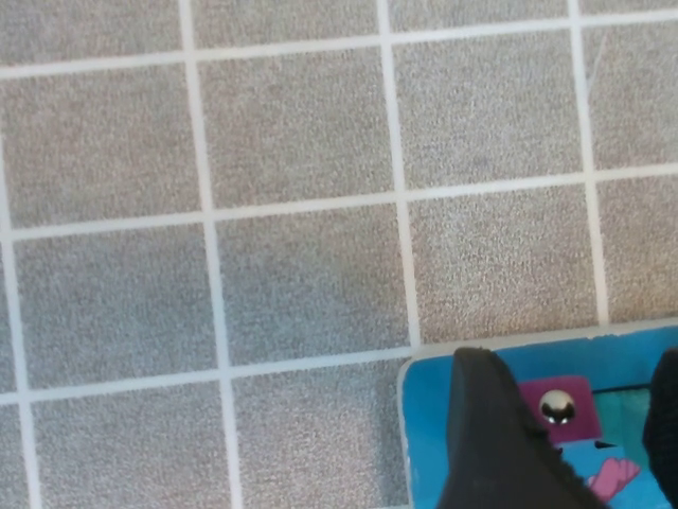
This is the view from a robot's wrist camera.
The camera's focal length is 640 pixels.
Measure the spot at pixel (408, 58) to the spot at pixel (1, 415), straight line. (in inches) Digits only.

5

What distance is there between the spot at pixel (214, 107) and the spot at pixel (72, 461) (inches)? Digits only.

4

What depth does the camera see the spot at pixel (145, 188) at (inches)? Digits only.

6

How far into the scene is the spot at pixel (128, 318), counting from the camera (inches)? Digits only.

6

How far is the spot at pixel (72, 461) from me, looking through this camera (inches)? Digits only.

6

